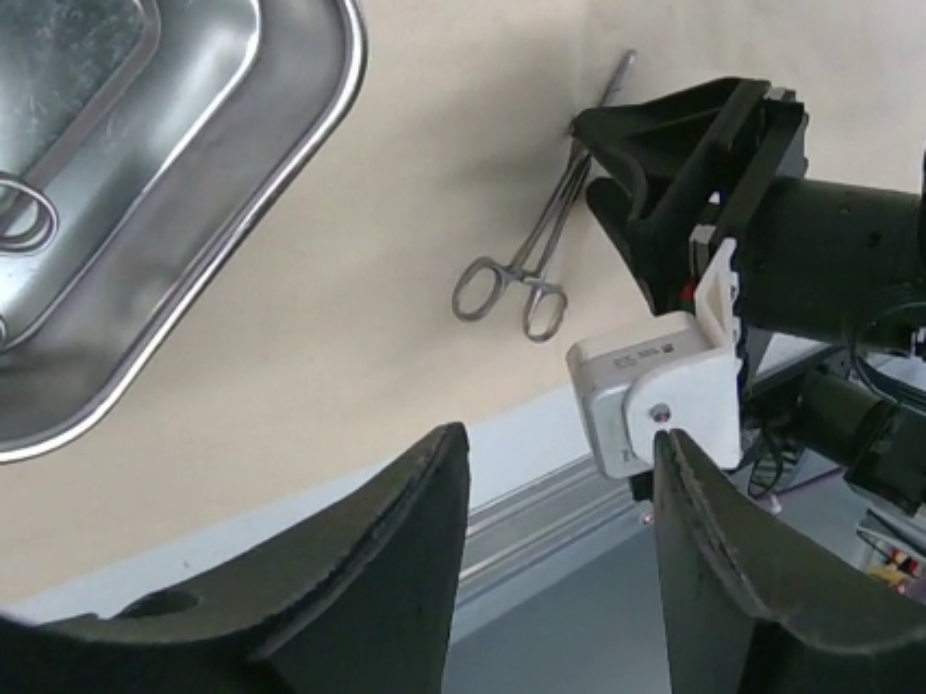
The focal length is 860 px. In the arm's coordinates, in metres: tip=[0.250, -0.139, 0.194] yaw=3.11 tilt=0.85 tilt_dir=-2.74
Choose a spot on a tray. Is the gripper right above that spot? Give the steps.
Tray: at (164, 75)
Going straight down, the gripper lands at: (155, 176)
Error right in the image ~ 0.010 m
Error up in the image ~ 0.029 m
Image right, in the arm's axes = (cos(yaw), sin(yaw)) = (cos(3.11), sin(3.11)) = (-1.000, 0.032)
Image up, in the arm's axes = (-sin(yaw), cos(yaw)) = (-0.032, -1.000)
Move = error right * image right + error up * image up = 0.010 * (-1.000, 0.032) + 0.029 * (-0.032, -1.000) = (-0.011, -0.029) m
New position = tip + move = (0.250, -0.139) + (-0.011, -0.029) = (0.239, -0.168) m
Distance to move = sqrt((-0.011)**2 + (-0.029)**2) = 0.031 m
Lined up (within 0.02 m)? 0.031 >= 0.02, so no
